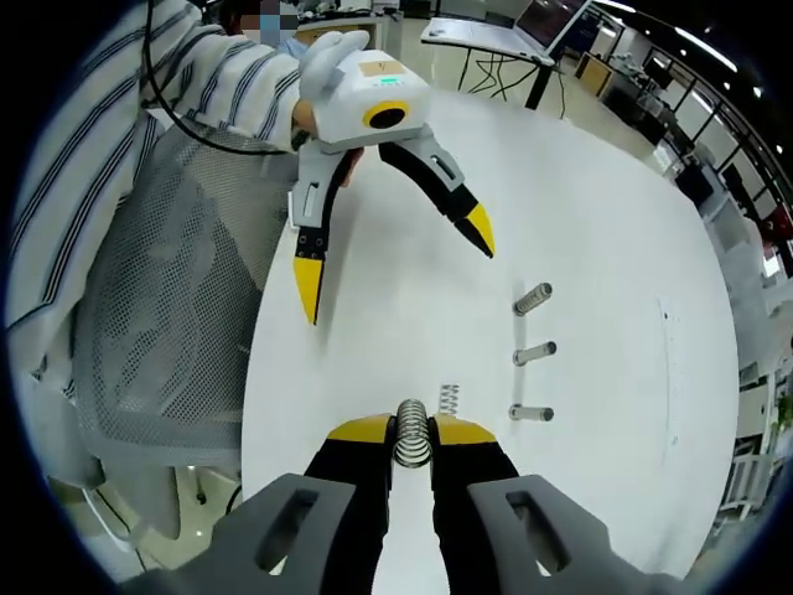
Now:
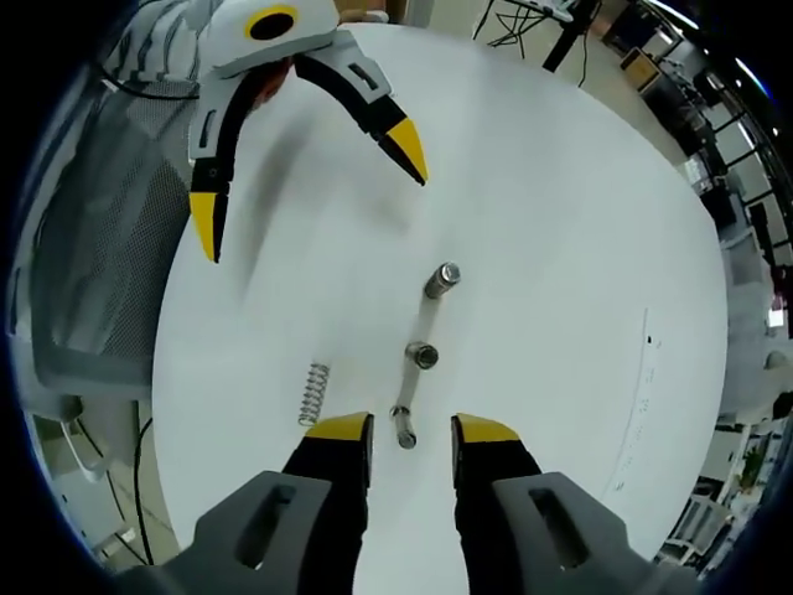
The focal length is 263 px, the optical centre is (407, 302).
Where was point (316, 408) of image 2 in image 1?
hidden
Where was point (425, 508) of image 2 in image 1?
hidden
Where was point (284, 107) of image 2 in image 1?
hidden
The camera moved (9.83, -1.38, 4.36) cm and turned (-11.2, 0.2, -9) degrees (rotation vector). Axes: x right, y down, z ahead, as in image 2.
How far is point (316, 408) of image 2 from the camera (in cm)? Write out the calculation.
Match in image 1: hidden, so can't triangulate
Estimated depth ≈ 19.3 cm
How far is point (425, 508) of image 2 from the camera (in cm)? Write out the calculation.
Match in image 1: hidden, so can't triangulate
Estimated depth ≈ 18.9 cm
